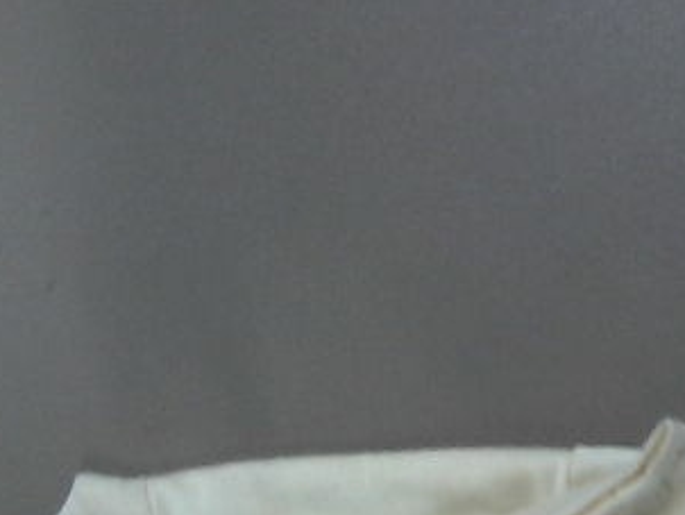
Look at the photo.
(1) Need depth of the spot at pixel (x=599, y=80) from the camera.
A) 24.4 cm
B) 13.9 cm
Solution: A) 24.4 cm
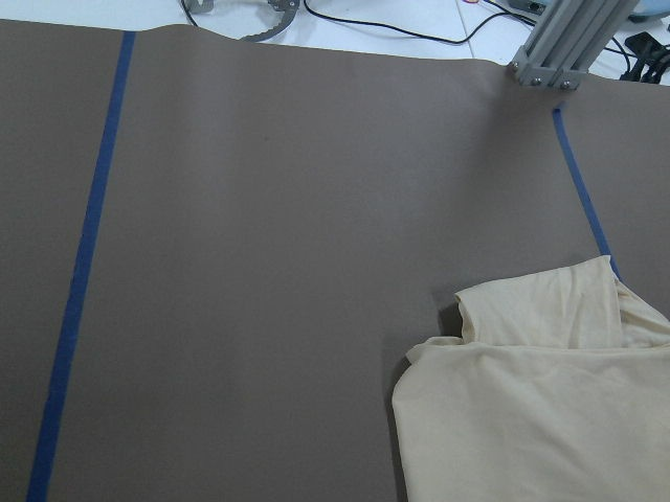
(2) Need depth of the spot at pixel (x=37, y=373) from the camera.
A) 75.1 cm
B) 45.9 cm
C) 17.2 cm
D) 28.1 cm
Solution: D) 28.1 cm
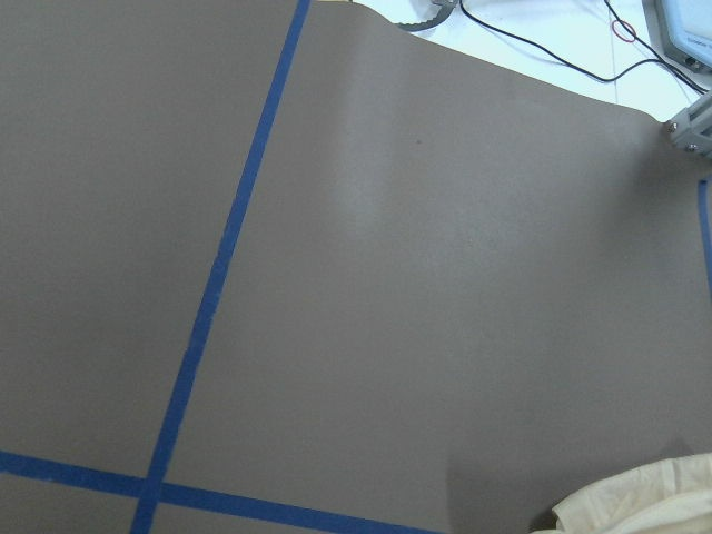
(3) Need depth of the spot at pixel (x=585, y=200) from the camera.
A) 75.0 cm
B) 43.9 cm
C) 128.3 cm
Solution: B) 43.9 cm
